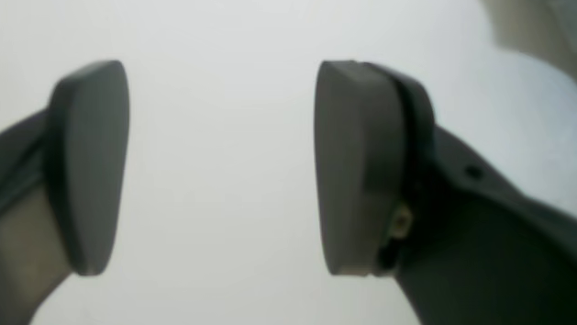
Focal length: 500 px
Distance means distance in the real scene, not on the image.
1. What's the distance between the point at (94, 253) and the point at (171, 227)?
roughly 0.143 m
2. How far away does the point at (359, 180) sit from the point where this was shot?
roughly 0.087 m
3. Need the farther of the point at (128, 163) and the point at (408, 276) from the camera.
the point at (128, 163)
4. Which has the larger depth value, the point at (171, 227) or the point at (94, 253)?
the point at (171, 227)
5. What distance separates the point at (309, 43) from the camera?
roughly 0.226 m
6. camera to the point at (554, 316) distance pls
roughly 0.066 m
